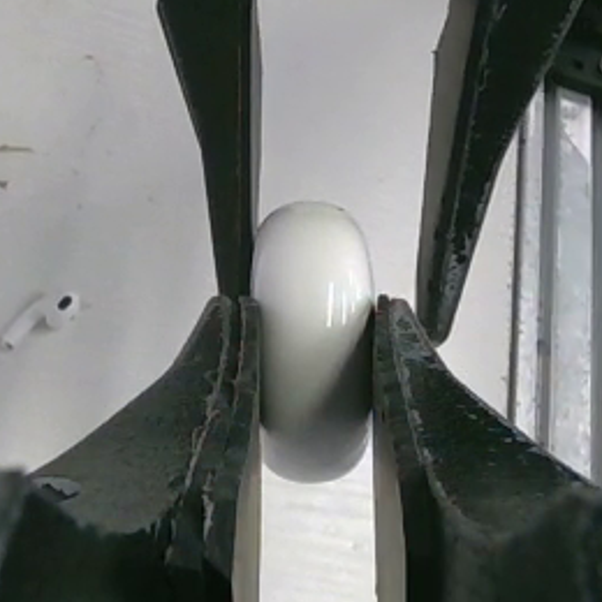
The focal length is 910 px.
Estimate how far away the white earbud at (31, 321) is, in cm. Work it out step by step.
Actual size ≈ 3.1 cm
Edge pixels: (3, 334), (79, 300)
Size in pixels = sqrt((79 - 3)^2 + (334 - 300)^2) = 83 px
Distance from the camera = focal length * actual size / size in pixels = 910 * 3.1 / 83 = 34.0 cm
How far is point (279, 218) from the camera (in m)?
0.158
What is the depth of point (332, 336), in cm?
14.2
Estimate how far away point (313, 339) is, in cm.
14.1
